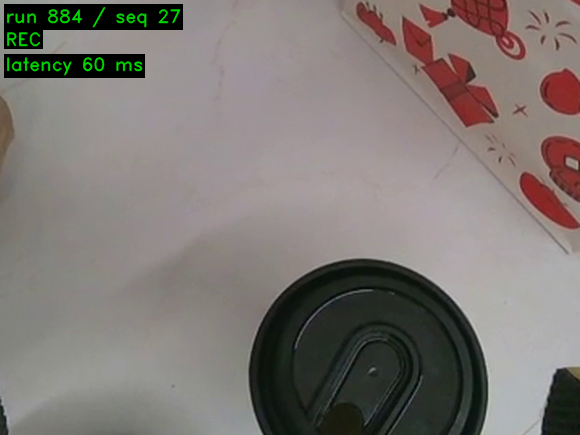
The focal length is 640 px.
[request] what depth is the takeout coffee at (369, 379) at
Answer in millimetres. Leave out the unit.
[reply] 228
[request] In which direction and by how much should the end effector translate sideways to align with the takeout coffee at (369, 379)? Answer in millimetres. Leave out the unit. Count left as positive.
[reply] -37
